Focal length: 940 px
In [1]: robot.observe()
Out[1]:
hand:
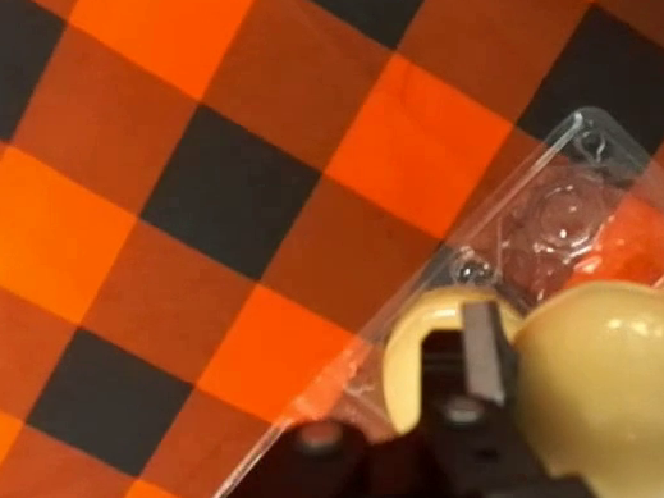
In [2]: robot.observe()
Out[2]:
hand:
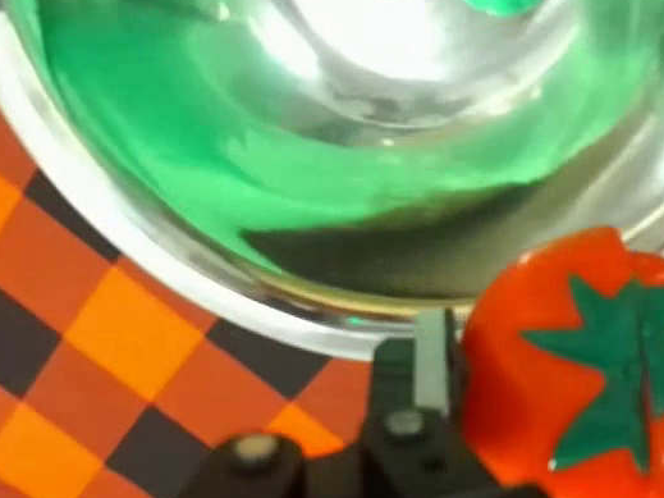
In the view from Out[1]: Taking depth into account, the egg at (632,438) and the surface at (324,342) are 160 millimeters apart.
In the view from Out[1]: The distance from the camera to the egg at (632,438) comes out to 141 millimeters.
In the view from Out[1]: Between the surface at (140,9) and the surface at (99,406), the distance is 124 millimeters.
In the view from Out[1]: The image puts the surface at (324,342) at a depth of 293 millimeters.
